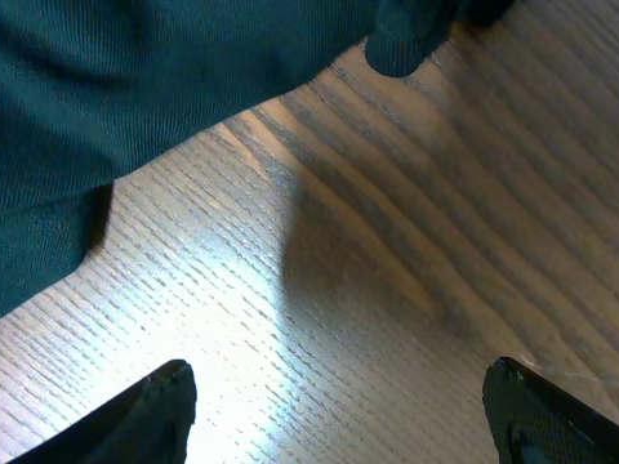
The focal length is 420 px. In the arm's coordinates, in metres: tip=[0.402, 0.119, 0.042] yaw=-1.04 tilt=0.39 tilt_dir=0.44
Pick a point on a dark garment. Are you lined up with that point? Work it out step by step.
Dark garment: at (75, 84)
Going straight down, the gripper lands at: (333, 319)
Gap right in the picture: about -0.075 m
Gap up in the picture: about 0.074 m
Picture right, in the arm's axes = (cos(yaw), sin(yaw)) = (cos(-1.04), sin(-1.04)) = (0.506, -0.862)
Picture up, in the arm's axes = (-sin(yaw), cos(yaw)) = (0.862, 0.506)
Move = gap right * picture right + gap up * picture up = -0.075 * (0.506, -0.862) + 0.074 * (0.862, 0.506) = (0.026, 0.102) m
Target = tip + move = (0.402, 0.119) + (0.026, 0.102) = (0.428, 0.221) m
Distance to move = sqrt(0.026^2 + 0.102^2) = 0.105 m
Lined up (within 0.02 m)? 0.105 >= 0.02, so no
